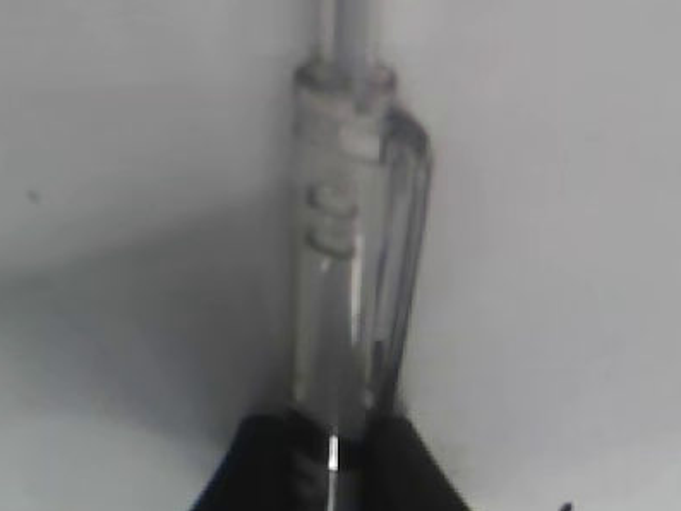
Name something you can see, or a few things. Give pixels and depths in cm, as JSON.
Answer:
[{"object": "pen", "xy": [340, 270], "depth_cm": 9.4}]

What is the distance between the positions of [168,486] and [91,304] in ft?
0.099

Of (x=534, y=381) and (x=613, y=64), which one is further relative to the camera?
(x=534, y=381)

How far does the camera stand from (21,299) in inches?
3.71

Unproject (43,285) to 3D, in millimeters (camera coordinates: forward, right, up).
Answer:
(93, -33, -3)

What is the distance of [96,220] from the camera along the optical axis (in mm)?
90

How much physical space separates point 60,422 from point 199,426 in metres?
0.017

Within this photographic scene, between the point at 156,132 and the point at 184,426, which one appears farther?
the point at 184,426

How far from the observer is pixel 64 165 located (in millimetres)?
86

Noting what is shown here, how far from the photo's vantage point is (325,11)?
80 millimetres

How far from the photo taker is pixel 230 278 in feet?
0.311

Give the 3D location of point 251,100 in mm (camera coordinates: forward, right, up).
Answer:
(84, -9, 15)

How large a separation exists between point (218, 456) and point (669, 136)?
0.066 m

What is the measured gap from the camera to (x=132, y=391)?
0.103 meters

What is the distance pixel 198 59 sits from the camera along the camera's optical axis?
8.1 centimetres

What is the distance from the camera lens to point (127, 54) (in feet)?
0.265

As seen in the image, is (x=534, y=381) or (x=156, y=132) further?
(x=534, y=381)
